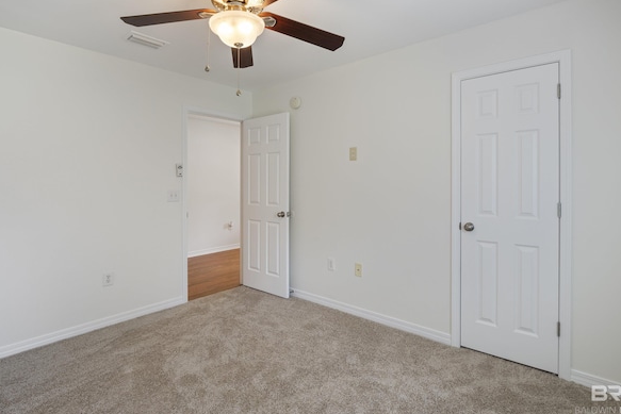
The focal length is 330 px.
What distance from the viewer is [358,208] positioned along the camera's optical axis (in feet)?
10.0

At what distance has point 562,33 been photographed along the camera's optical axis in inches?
78.1

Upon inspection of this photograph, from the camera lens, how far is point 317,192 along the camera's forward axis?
134 inches

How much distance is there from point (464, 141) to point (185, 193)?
2.69m

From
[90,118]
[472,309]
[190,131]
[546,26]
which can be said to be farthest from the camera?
[190,131]

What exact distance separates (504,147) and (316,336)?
6.59ft

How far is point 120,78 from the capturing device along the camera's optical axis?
2.99 metres

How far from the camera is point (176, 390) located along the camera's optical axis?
2.02 m

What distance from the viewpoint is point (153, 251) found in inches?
129

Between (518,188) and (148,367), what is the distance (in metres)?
2.78

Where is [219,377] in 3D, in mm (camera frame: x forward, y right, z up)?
(2139, -580, -1097)

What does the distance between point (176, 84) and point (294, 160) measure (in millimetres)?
1411

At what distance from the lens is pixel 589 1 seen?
189 cm

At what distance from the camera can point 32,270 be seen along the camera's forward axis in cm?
259

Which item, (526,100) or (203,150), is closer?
(526,100)

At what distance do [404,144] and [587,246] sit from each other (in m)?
1.42

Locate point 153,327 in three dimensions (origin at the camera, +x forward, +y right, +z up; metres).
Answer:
(2.92, -1.36, -1.05)

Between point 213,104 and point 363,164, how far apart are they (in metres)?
1.86

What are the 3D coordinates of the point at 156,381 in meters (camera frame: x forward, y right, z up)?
(2.10, -0.97, -1.10)

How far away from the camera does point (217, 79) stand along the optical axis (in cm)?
355

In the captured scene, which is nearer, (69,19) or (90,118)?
(69,19)

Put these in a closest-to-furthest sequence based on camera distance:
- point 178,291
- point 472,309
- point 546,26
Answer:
1. point 546,26
2. point 472,309
3. point 178,291

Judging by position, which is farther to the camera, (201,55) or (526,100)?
(201,55)
